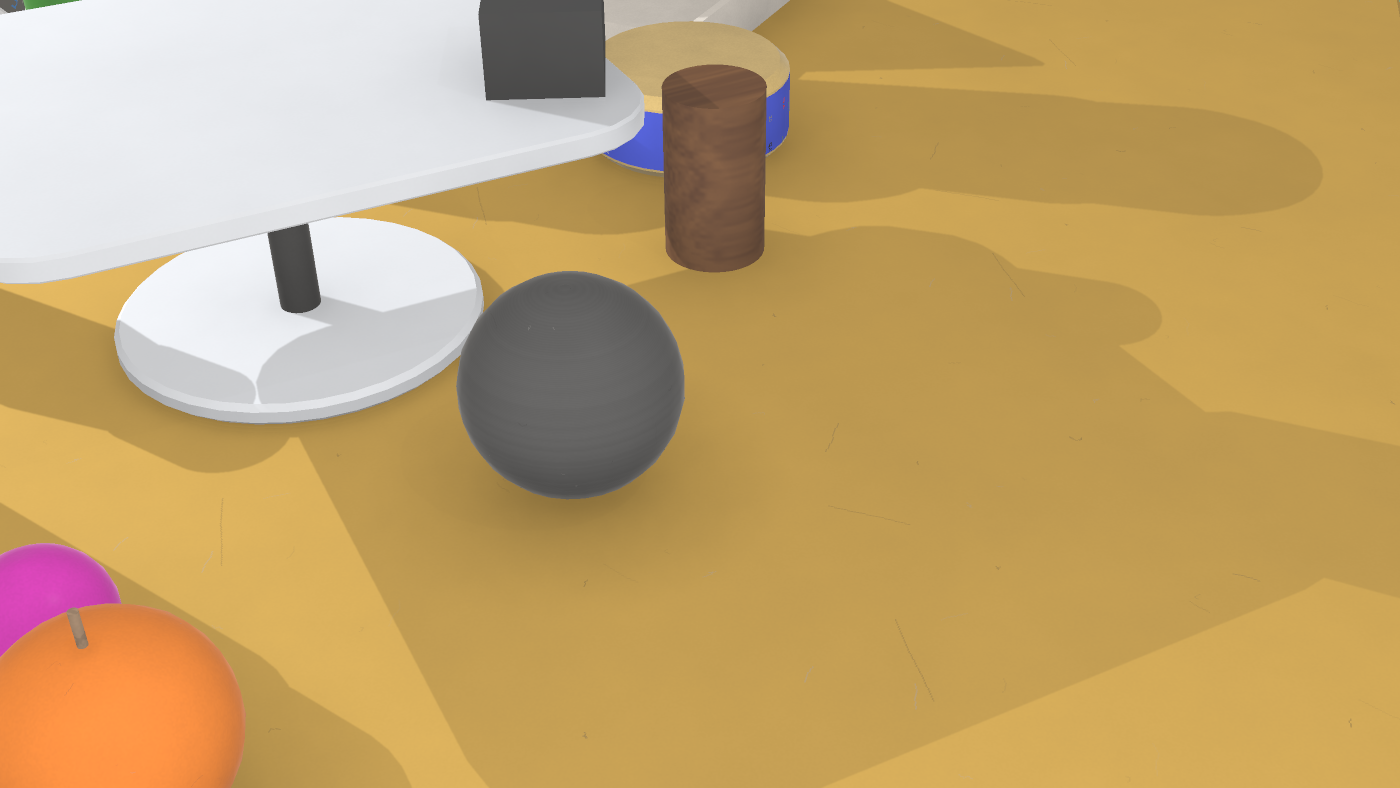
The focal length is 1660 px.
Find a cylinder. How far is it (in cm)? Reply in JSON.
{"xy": [714, 166], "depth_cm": 58.1}
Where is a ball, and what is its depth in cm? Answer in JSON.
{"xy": [570, 385], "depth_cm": 45.5}
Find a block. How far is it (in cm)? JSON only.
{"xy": [542, 48], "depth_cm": 49.8}
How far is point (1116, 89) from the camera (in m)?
0.731
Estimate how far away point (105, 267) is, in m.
0.440
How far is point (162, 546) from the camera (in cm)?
48.2
